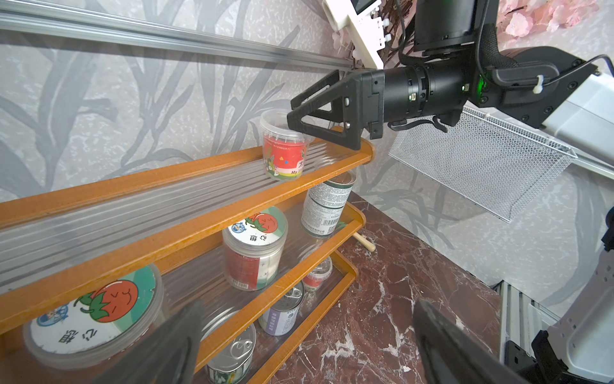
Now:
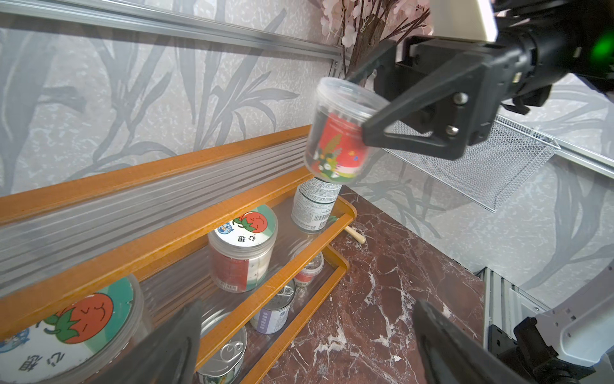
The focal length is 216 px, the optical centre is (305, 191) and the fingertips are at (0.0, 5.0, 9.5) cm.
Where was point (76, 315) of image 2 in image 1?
[107, 298]
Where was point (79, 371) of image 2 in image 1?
[108, 346]
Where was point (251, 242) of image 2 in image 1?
[262, 241]
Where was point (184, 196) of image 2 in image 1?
[202, 196]
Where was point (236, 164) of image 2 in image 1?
[250, 169]
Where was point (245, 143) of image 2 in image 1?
[258, 149]
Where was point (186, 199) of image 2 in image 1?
[203, 199]
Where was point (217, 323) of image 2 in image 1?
[228, 318]
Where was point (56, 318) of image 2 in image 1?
[90, 299]
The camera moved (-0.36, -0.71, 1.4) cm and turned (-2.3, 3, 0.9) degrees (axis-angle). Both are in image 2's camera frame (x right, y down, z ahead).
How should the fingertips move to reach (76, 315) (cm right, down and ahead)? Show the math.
In image 1: (107, 298)
Lens distortion: small
Corrected for the turn = (107, 298) rotated by (2.3, -3, -0.9) degrees = (91, 296)
Parallax in y = 296 - 315 = -19 px
Pixels from centre = 296 - 191 = 105 px
Depth = (focal length * move down - pixels from centre * move ahead) / parallax = (216 * (-0.71) - 105 * 1.4) / (-19) = (-153.36 - 147) / (-19) = -300.36 / (-19) = 15.8 cm
Right of the camera: about -16.9 cm
Down from the camera: about 8.6 cm
From the fingertips = (right, down, depth) - fingertips = (-16.9, 8.6, 15.8) - (0.0, 5.0, 9.5) = (-16.9, 3.6, 6.3) cm
Is that point where the fingertips would close? no
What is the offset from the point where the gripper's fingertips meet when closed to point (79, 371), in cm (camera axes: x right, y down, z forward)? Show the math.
In image 1: (108, 346)
Lens distortion: small
Corrected for the turn = (108, 346) rotated by (2.3, -3, -0.9) degrees = (95, 344)
Parallax in y = 344 - 371 = -27 px
Pixels from centre = 344 - 191 = 153 px
Depth = (focal length * move down - pixels from centre * move ahead) / parallax = (216 * (-0.71) - 153 * 1.4) / (-27) = (-153.36 - 214.2) / (-27) = -367.56 / (-27) = 13.6 cm
Right of the camera: about -14.4 cm
Down from the camera: about 10.7 cm
From the fingertips = (right, down, depth) - fingertips = (-14.4, 10.7, 13.6) - (0.0, 5.0, 9.5) = (-14.4, 5.7, 4.1) cm
Is that point where the fingertips would close? no
